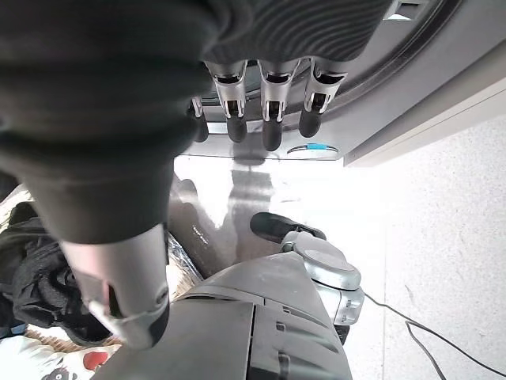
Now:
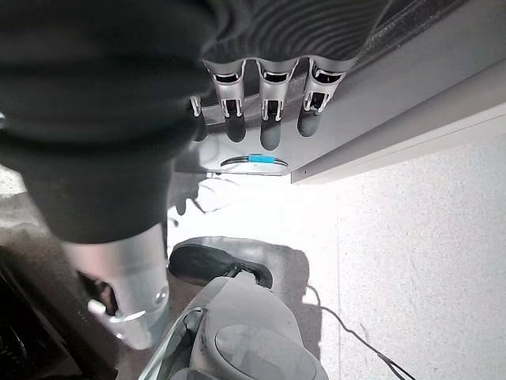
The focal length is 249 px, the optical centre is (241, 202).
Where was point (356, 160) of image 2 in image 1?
[385, 143]
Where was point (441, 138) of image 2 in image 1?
[435, 125]
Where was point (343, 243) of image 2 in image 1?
[391, 217]
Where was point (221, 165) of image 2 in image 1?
[288, 152]
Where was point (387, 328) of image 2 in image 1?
[431, 292]
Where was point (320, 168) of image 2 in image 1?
[363, 151]
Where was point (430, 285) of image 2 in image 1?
[480, 258]
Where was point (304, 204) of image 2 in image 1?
[355, 183]
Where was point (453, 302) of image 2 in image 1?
[504, 277]
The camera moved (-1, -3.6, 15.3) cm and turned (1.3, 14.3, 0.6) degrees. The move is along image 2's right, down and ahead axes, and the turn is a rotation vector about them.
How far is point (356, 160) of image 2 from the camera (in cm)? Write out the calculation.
Same point in image 1: (385, 143)
Lens distortion: small
Without the rotation = (385, 143) rotated by (-1.3, -14.3, -0.6) degrees = (310, 154)
Shift in x = 310 − 356 = -46 px
Pixels from centre = 310 − 241 = 69 px
Depth = (focal length × move right − pixels from centre × move ahead) ÷ shift = (249 × (-1) − 69 × 15.3) ÷ (-46) = (-249 − 1055.7) ÷ (-46) = -1304.7 ÷ (-46) = 28.4 cm
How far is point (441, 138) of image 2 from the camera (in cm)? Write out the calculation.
Same point in image 1: (435, 125)
Lens distortion: small
Without the rotation = (435, 125) rotated by (-1.3, -14.3, -0.6) degrees = (348, 140)
Shift in x = 348 − 441 = -93 px
Pixels from centre = 348 − 241 = 107 px
Depth = (focal length × move right − pixels from centre × move ahead) ÷ shift = (249 × (-1) − 107 × 15.3) ÷ (-93) = (-249 − 1637.1) ÷ (-93) = -1886.1 ÷ (-93) = 20.3 cm
